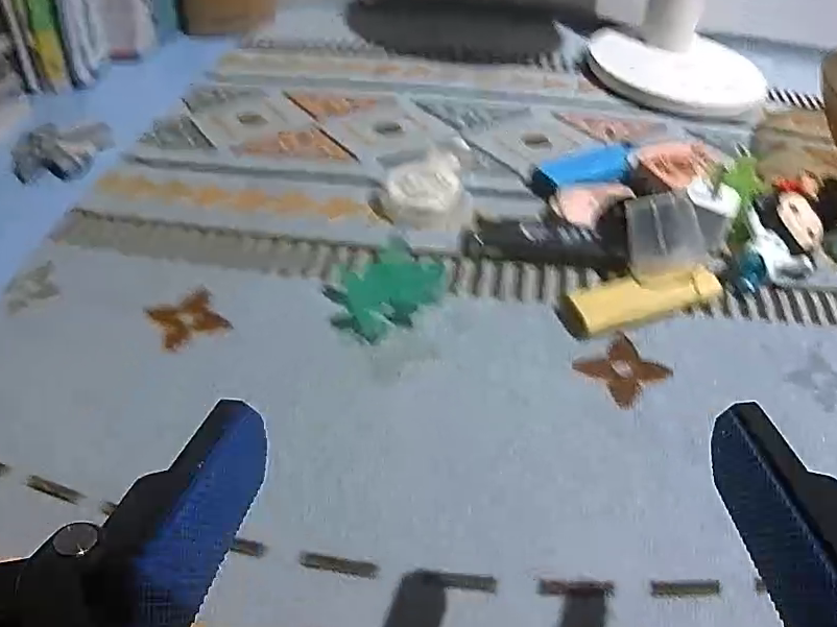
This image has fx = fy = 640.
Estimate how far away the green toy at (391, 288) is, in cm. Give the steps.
Actual span: about 5.2 cm
Endpoints: (337, 327), (430, 262)
Apparent span = sqrt((430 - 337)^2 + (327 - 262)^2) = 113 px
Depth = focal length * actual span / apparent span = 640 * 5.2 / 113 = 29.5 cm
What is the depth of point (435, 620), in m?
0.180
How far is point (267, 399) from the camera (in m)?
0.245
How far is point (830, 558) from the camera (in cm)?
6.7
